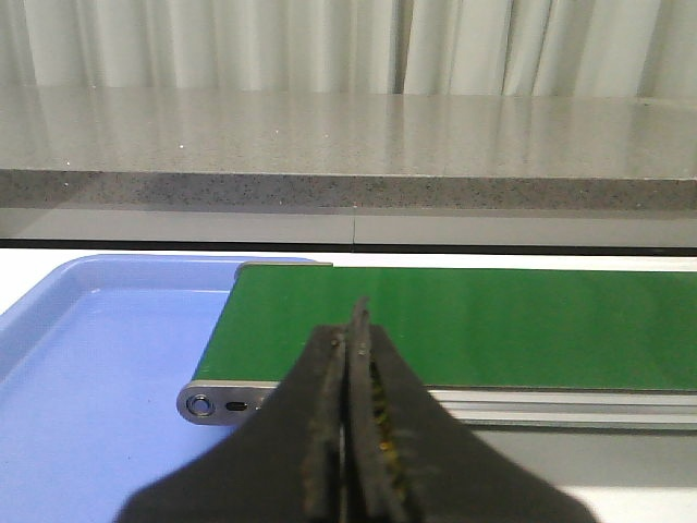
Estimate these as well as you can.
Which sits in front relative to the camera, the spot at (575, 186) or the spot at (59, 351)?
The spot at (59, 351)
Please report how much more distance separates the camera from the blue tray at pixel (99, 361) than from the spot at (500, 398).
12.3 cm
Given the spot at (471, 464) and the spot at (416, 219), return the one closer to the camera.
The spot at (471, 464)
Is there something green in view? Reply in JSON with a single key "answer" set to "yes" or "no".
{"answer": "yes"}
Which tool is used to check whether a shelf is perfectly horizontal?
A spirit level
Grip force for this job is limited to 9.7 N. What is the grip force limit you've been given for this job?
9.7 N
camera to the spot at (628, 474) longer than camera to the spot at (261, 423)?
Yes
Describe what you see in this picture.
A dark, blurry gripper is in front of a green panel with a silver metal edge, which sits by a blue tray-like surface, with a speckled stone-like ledge and pale vertical folds behind.
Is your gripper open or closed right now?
The gripper looks closed.
